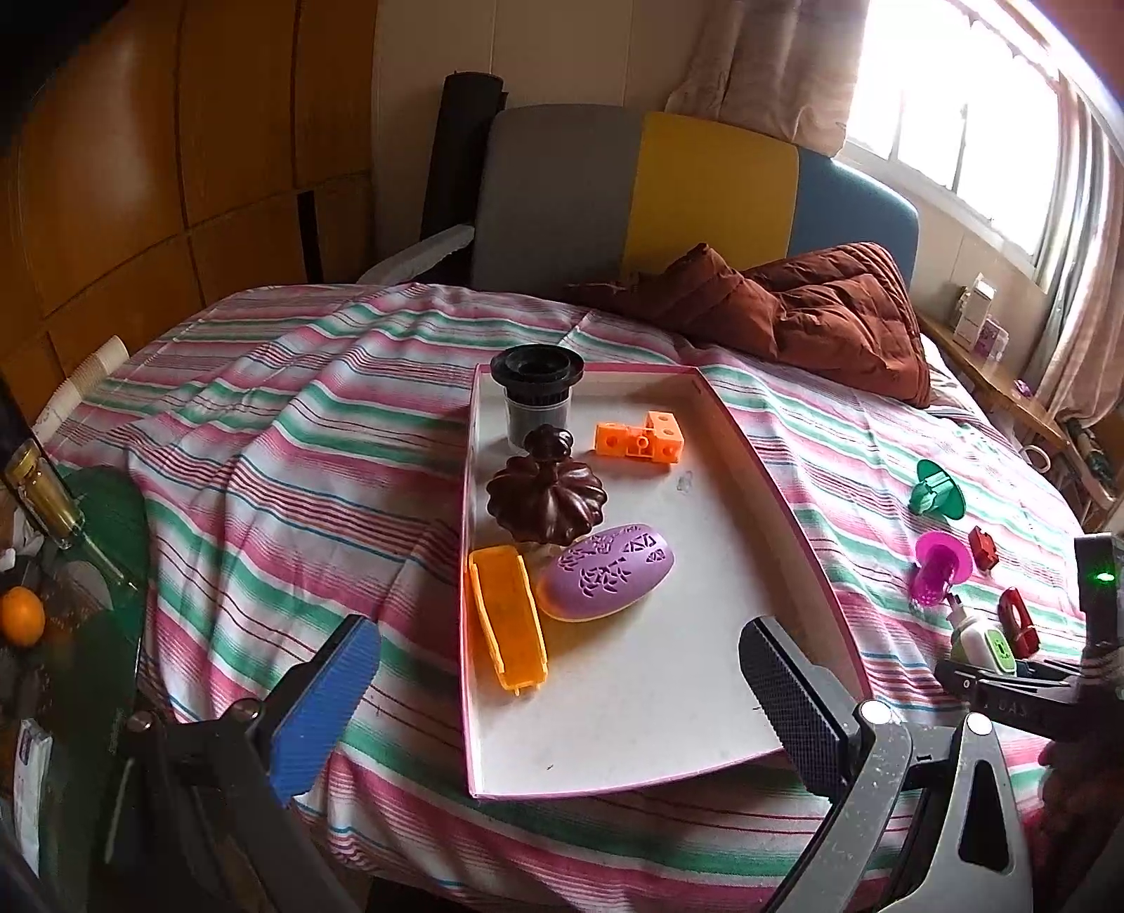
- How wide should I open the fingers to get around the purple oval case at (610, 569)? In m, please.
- approximately 0.039 m
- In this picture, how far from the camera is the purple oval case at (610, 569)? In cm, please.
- approximately 19.9 cm
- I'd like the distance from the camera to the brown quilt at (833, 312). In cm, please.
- approximately 44.5 cm
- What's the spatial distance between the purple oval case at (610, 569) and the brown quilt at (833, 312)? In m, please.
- approximately 0.496 m
